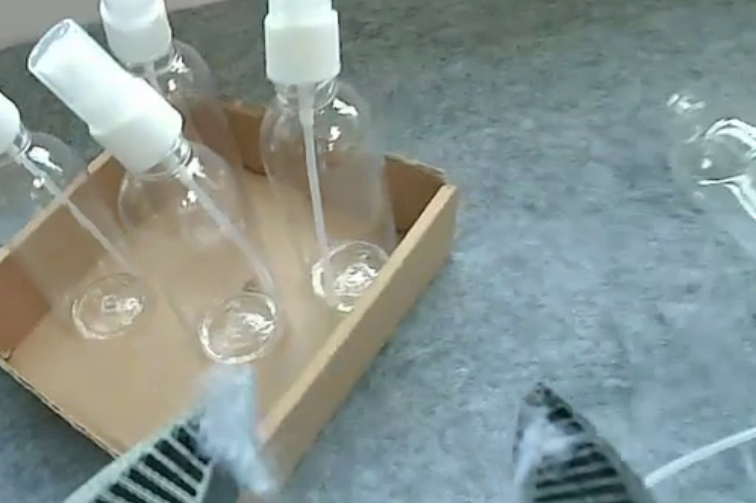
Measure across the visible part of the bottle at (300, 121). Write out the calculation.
Actual size ≈ 3.6 cm
Edges: (260, 131), (365, 105)
Apparent size = sqrt((365 - 260)^2 + (131 - 105)^2) = 108 px
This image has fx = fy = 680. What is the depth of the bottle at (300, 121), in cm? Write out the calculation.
Distance from the camera = focal length * actual size / apparent size = 680 * 3.6 / 108 = 22.7 cm
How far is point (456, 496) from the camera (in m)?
0.236
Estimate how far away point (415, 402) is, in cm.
25.8
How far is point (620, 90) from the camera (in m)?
0.324
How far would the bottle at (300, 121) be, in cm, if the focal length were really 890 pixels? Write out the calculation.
Distance from the camera = focal length * actual size / apparent size = 890 * 3.6 / 108 = 29.7 cm
